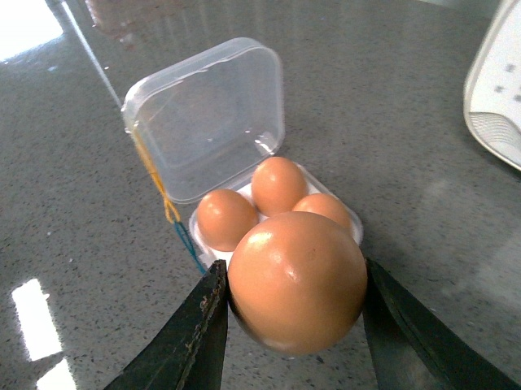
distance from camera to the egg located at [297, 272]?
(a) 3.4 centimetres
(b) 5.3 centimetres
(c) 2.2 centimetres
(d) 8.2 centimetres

d

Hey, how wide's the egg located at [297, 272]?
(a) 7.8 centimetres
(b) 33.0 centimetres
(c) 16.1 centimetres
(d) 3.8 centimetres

d

